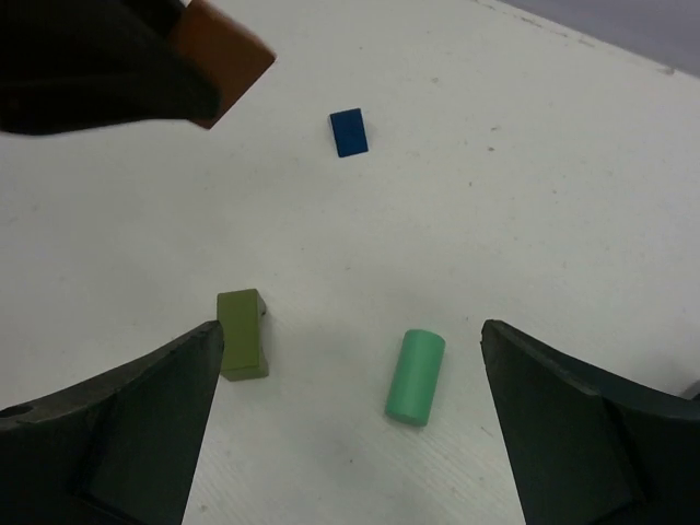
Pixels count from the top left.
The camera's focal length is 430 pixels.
A person facing the same way as the camera: which side of the mint-green cylinder at pixel (411, 393) is the brown block at pixel (217, 44) on for them, right or left?
left
Which side of the brown block at pixel (217, 44) would you tap to send it toward the middle of the picture, right or left?
left
Suppose the image is mirrored top-to-bottom; is the mint-green cylinder at pixel (411, 393) then positioned higher in it than the blue block at pixel (348, 128)?
yes
If a photographer sorted just the brown block at pixel (217, 44) and the blue block at pixel (348, 128) into near and far layers, would the brown block at pixel (217, 44) go in the background or the foreground?
the foreground
